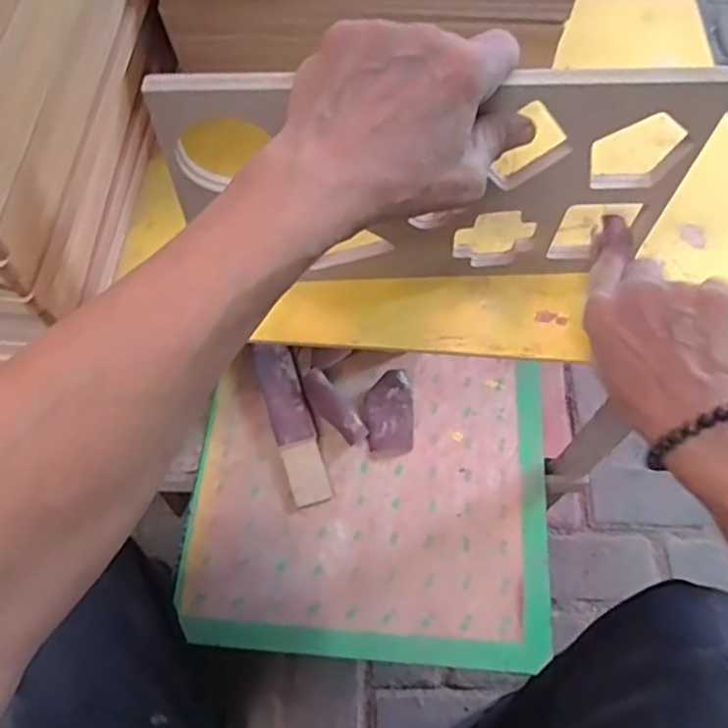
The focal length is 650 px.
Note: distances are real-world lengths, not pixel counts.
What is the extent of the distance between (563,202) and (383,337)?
0.470 feet

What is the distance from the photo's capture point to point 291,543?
0.729 meters

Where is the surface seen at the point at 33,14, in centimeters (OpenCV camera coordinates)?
(-16.6, -17.6, 32.9)

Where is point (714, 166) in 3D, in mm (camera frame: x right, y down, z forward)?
(274, -155, 512)

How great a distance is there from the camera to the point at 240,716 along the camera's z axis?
2.735ft

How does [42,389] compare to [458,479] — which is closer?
[42,389]

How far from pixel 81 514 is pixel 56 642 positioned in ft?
0.803

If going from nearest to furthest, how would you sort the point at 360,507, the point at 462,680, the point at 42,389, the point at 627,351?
1. the point at 42,389
2. the point at 627,351
3. the point at 360,507
4. the point at 462,680

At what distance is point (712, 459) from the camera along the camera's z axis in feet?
1.113

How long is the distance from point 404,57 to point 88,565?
25.0 centimetres

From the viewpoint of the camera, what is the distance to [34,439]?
0.223 meters

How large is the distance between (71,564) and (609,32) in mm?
623

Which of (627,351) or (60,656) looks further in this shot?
(60,656)

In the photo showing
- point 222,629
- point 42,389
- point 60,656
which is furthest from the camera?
point 222,629

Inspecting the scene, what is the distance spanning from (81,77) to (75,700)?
38.9 centimetres

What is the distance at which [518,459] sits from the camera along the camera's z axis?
0.777 meters

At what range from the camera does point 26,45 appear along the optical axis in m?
0.323

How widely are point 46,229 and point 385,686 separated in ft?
2.442

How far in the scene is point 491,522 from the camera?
74.4cm

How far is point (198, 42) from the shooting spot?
49.0cm

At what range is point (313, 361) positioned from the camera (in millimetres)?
818

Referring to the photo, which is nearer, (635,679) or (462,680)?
(635,679)

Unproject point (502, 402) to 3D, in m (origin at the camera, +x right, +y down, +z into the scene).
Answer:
(0.173, 0.048, 0.815)
